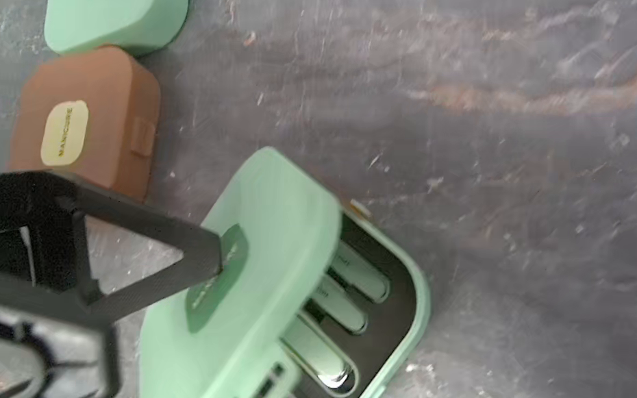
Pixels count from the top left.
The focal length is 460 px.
Q1. I'd like to know how much farther the brown case at <86, 117> is than the spot at pixel <570, 42> from where the camera is. Reply in plain English.
A1. Around 7.1 cm deeper.

Q2. I'd like the distance from the camera to the spot at pixel <153, 187>. Reply in plain English.
A2. Depth: 28.7 cm.

Q3. What is the direct line distance between the spot at pixel <548, 276> and the brown case at <86, 117>? Reply in plain English.
A3. Around 26.8 cm, point to point.

Q4. Of the spot at pixel <592, 239> and the spot at pixel <339, 40>, which lies nearer to the camera? Reply in plain English.
A4. The closer one is the spot at pixel <592, 239>.

Q5. Has the spot at pixel <537, 50> got more than 10 cm of space between it and the camera? (Y/N)
A5. Y.

Q6. Depth of the spot at pixel <495, 175> from the viewer? Reply in plain English.
A6. Roughly 21.1 cm from the viewpoint.

